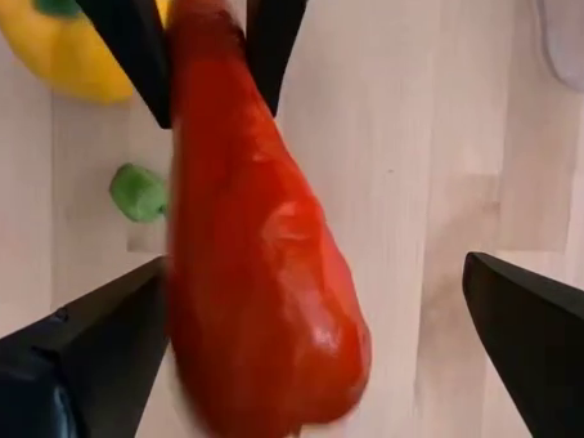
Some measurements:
Q1. How far does the yellow pepper at <43, 23> sit to either side of the jaws?
a: 107 millimeters left
b: 107 millimeters right
A1. a: 107 millimeters left

Q2. To get the yellow pepper at <43, 23> straight ahead of the gripper, up or down in its camera view?
a: up
b: down
A2. a: up

Q3. Along the line the hand is pointing, how far ahead of the fingertips does the yellow pepper at <43, 23> lie?
a: 91 millimeters
b: 168 millimeters
A3. a: 91 millimeters

